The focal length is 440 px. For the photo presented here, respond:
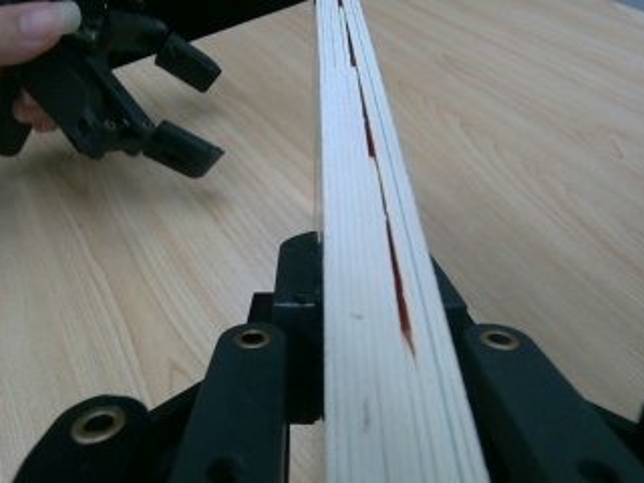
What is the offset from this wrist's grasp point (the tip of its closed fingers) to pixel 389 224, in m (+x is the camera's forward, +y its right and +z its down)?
(-0.026, 0.007, -0.010)

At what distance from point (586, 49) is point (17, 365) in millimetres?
438

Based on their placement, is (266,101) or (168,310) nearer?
(168,310)

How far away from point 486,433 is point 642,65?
381 millimetres

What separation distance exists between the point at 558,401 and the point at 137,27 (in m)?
0.289

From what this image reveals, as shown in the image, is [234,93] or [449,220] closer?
[449,220]

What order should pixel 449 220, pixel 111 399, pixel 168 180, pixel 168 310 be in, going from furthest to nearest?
pixel 168 180 → pixel 449 220 → pixel 168 310 → pixel 111 399

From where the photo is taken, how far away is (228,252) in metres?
0.236

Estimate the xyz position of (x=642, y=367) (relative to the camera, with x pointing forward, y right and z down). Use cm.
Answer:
(18.9, 13.7, 5.4)

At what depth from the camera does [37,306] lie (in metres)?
0.218

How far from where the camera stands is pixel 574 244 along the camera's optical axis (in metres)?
0.231

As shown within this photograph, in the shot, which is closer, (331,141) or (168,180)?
(331,141)

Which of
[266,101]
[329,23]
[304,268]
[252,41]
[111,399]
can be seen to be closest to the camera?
[111,399]

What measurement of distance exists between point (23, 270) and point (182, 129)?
0.117 metres

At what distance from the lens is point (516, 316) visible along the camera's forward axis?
20.6cm

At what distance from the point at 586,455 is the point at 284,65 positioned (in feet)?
1.150

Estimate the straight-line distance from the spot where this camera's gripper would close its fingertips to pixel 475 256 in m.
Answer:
0.137

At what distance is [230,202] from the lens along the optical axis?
25.9 cm

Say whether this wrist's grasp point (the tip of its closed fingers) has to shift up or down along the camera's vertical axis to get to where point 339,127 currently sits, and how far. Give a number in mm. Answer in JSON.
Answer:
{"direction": "up", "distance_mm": 36}

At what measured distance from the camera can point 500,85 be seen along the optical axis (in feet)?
1.062

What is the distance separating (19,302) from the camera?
0.221 metres

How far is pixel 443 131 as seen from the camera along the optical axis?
292 millimetres

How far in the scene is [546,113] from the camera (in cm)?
30.0

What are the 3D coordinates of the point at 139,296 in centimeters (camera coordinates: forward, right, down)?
(22.0, -9.3, 2.8)

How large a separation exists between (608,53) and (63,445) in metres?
0.425

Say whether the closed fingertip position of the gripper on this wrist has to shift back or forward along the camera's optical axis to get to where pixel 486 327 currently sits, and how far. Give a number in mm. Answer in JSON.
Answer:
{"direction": "back", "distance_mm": 36}

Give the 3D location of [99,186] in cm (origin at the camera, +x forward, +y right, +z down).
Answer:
(27.3, -14.2, -3.5)
